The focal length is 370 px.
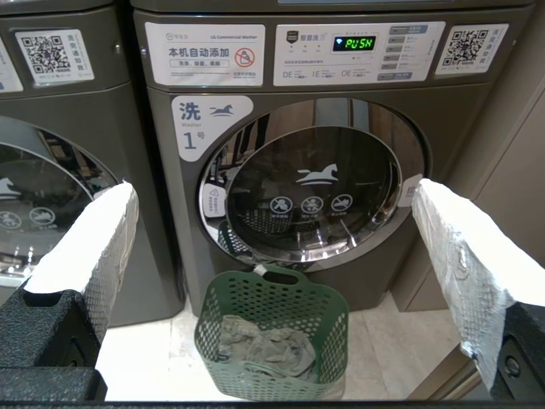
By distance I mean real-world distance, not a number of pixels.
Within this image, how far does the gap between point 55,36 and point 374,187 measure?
28.41 inches

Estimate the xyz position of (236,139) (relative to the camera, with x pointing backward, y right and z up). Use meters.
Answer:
(-0.737, -0.074, 0.130)

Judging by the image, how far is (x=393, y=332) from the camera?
4.273 ft

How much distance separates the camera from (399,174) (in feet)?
2.885

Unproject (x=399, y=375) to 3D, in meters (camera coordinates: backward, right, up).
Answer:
(-1.187, 0.395, -0.536)

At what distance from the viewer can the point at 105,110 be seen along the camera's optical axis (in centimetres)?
67.9

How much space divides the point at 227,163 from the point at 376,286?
0.705 metres

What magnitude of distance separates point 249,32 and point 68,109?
36.2 centimetres

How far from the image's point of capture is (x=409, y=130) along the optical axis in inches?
31.10

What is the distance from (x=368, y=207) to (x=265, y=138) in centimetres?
35.3

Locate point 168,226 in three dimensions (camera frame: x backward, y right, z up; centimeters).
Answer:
(-99.5, -28.7, -6.1)

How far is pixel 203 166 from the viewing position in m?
0.776

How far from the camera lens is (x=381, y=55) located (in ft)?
2.123

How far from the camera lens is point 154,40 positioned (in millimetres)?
590

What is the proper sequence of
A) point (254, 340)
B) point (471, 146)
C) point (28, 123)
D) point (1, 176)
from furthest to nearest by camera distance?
point (254, 340) > point (471, 146) > point (1, 176) > point (28, 123)

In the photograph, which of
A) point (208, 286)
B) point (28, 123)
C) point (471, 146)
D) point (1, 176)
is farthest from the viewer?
point (208, 286)

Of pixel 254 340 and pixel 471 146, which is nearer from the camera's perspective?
pixel 471 146

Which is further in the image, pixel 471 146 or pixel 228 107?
pixel 471 146

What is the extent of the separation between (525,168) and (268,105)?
63.6cm

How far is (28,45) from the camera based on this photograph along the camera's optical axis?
565 millimetres

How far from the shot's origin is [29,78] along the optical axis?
0.600m

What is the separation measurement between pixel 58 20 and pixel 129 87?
0.159 meters

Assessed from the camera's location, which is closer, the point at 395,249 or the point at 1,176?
the point at 1,176
